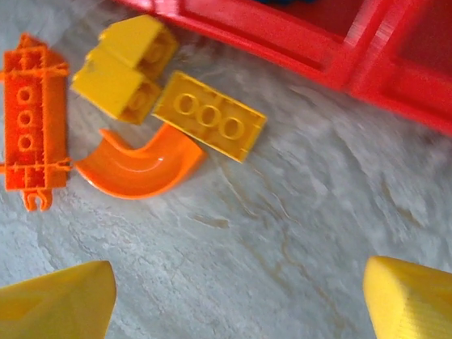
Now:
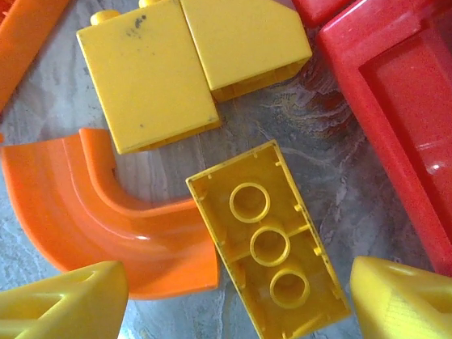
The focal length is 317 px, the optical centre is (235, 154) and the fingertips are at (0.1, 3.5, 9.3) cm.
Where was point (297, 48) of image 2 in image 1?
[155, 25]
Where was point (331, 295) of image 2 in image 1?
[252, 116]
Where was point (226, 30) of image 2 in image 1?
[123, 41]
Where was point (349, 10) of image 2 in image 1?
out of view
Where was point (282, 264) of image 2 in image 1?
[222, 120]
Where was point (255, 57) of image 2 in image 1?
[142, 42]
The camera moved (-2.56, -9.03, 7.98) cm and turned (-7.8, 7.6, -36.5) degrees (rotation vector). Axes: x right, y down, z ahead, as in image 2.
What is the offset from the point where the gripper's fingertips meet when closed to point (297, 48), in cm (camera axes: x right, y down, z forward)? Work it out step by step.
Same point in image 1: (155, 25)
Lens distortion: small
Without the rotation = (155, 25) rotated by (7.8, -7.6, 36.5) degrees = (222, -69)
Disparity in y = -69 - 48 = -117 px
Pixels from centre = -69 - 154 = -223 px
Depth = (focal length · move down - pixels from centre · move ahead) / disparity = (317 · (-9.03) - (-223) · 7.98) / (-117) = (-2862.51 - (-1779.54)) / (-117) = -1082.97 / (-117) = 9.3 cm
Right of the camera = (x - centre x) · depth / focal length = (297 - 235) · 9.3 / 317 = 1.8 cm
Down from the camera = (y - centre y) · depth / focal length = (48 - 154) · 9.3 / 317 = -3.1 cm
From the fingertips = (right, down, depth) - fingertips = (1.8, -3.1, 9.3) - (0.1, 3.5, 9.3) = (1.7, -6.6, 0.0) cm
Is that point where the fingertips would close? no
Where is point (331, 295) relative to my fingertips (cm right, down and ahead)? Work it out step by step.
Same point in image 1: (252, 116)
Lens distortion: small
Without the rotation = (252, 116) rotated by (7.8, -7.6, 36.5) degrees = (246, 79)
Disparity in y = 79 - 295 = -216 px
Pixels from centre = 79 - 154 = -75 px
Depth = (focal length · move down - pixels from centre · move ahead) / disparity = (317 · (-9.03) - (-75) · 7.98) / (-216) = (-2862.51 - (-598.5)) / (-216) = -2264.01 / (-216) = 10.5 cm
Right of the camera = (x - centre x) · depth / focal length = (331 - 235) · 10.5 / 317 = 3.2 cm
Down from the camera = (y - centre y) · depth / focal length = (295 - 154) · 10.5 / 317 = 4.7 cm
From the fingertips = (right, down, depth) - fingertips = (3.2, 4.7, 10.5) - (0.1, 3.5, 9.3) = (3.1, 1.2, 1.2) cm
Is that point where the fingertips would close? maybe
